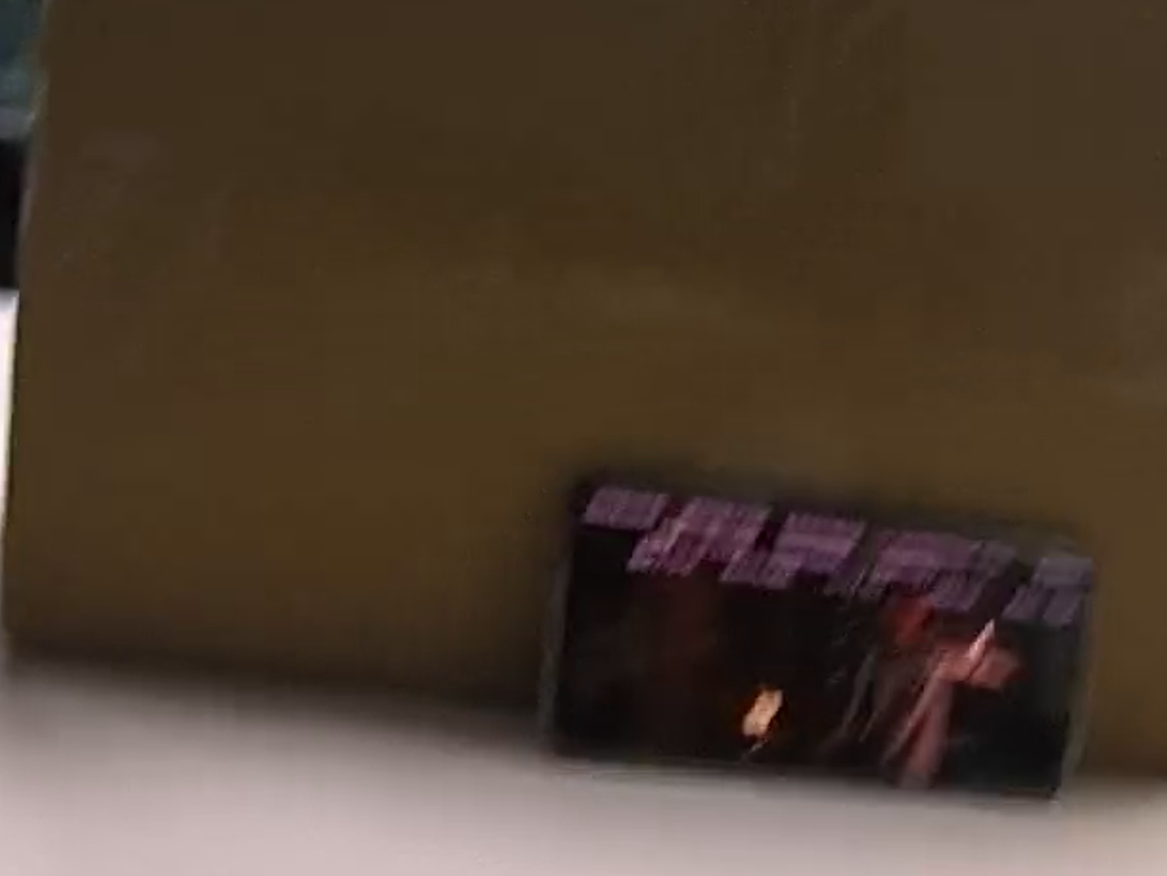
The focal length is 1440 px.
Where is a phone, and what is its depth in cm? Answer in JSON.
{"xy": [826, 637], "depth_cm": 38.2}
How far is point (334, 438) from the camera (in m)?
0.375
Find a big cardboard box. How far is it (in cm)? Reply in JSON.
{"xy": [673, 215], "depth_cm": 35.9}
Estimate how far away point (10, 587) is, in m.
0.383
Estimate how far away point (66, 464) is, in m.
0.372
